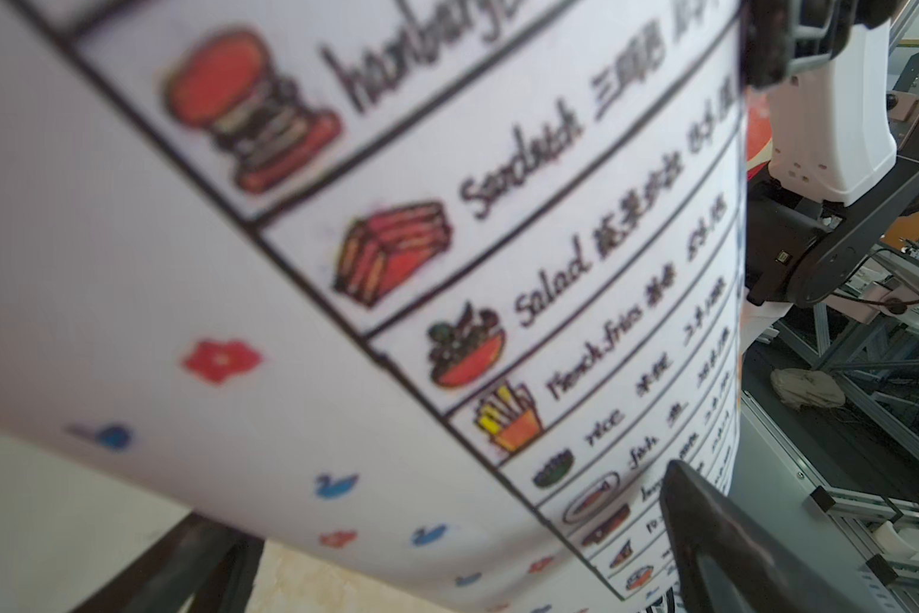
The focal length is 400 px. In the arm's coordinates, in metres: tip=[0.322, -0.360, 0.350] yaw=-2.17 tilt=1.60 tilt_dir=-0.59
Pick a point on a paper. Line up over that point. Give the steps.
Paper: pixel (421, 241)
Spot straight below the gripper: (467, 478)
Offset right in the image ≈ -0.026 m
Offset up in the image ≈ -0.017 m, ignoring height (the point only appears above the landing spot because of the viewpoint)
Image right, in the arm's axes = (cos(yaw), sin(yaw)) = (cos(-2.17), sin(-2.17)) = (-0.564, -0.826)
Image up, in the arm's axes = (-sin(yaw), cos(yaw)) = (0.826, -0.564)
Move = offset right · image right + offset up · image up = -0.026 · (-0.564, -0.826) + (-0.017) · (0.826, -0.564) = (0.001, 0.031) m
New position = tip + move = (0.322, -0.360) + (0.001, 0.031) = (0.323, -0.329) m
Length of the move = √(0.001² + 0.031²) = 0.031 m
Already lined up (within 0.02 m)? 0.031 ≥ 0.02, so no
